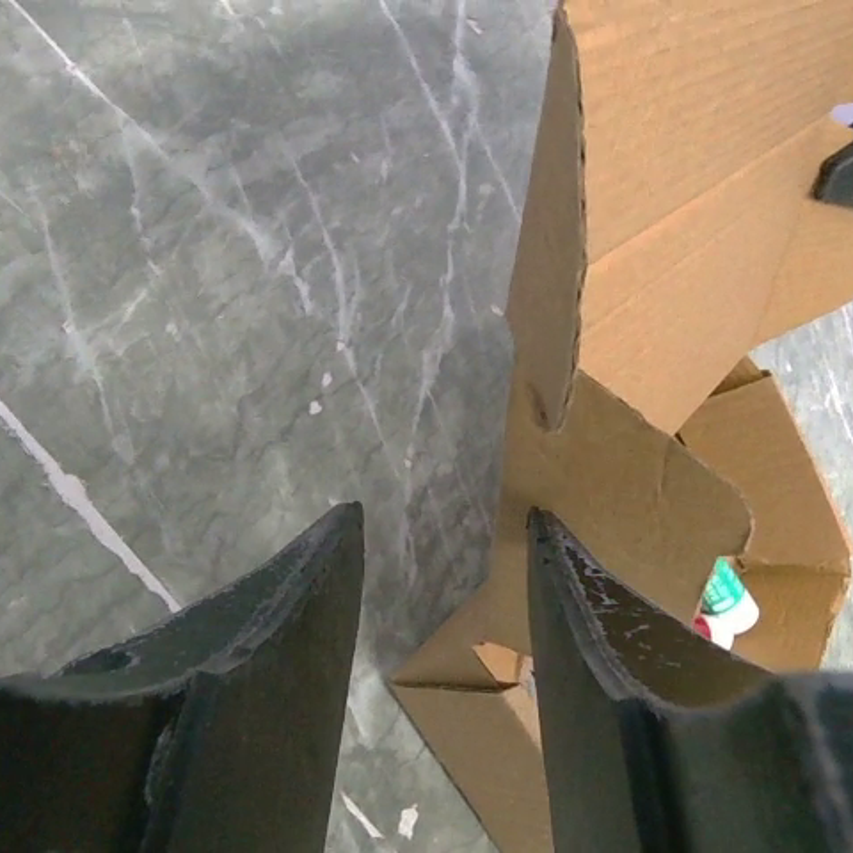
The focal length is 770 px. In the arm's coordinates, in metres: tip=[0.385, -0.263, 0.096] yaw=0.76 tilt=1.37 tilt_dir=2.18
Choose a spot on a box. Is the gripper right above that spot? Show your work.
Box: pixel (695, 84)
Spot straight below the gripper: (270, 592)
Offset right in the image ~ 0.018 m
Offset up in the image ~ 0.080 m
Image right, in the arm's axes = (cos(yaw), sin(yaw)) = (cos(0.76), sin(0.76)) = (0.725, 0.689)
Image up, in the arm's axes = (-sin(yaw), cos(yaw)) = (-0.689, 0.725)
Move = offset right * image right + offset up * image up = 0.018 * (0.725, 0.689) + 0.080 * (-0.689, 0.725) = (-0.042, 0.070) m
Goal = tip + move = (0.385, -0.263) + (-0.042, 0.070) = (0.343, -0.193) m
Distance to move = sqrt((-0.042)**2 + 0.070**2) = 0.082 m
Lined up (within 0.02 m)? 0.082 >= 0.02, so no
